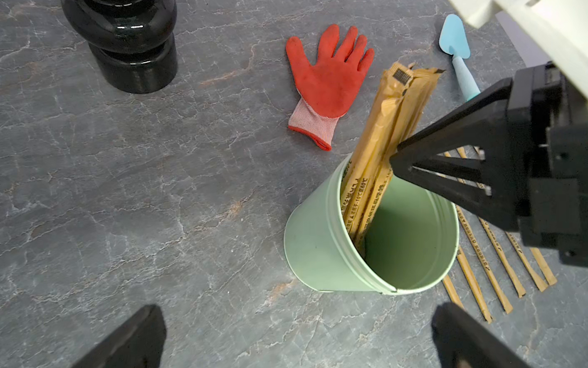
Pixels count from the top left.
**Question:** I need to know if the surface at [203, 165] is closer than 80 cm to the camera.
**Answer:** yes

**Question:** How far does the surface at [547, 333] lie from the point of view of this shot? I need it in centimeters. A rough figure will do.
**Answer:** 40 cm

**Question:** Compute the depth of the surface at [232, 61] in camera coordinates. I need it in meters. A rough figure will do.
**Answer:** 0.40 m

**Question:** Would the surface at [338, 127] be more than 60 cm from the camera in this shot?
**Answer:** no

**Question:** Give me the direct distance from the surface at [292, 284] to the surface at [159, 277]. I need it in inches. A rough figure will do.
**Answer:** 6 in

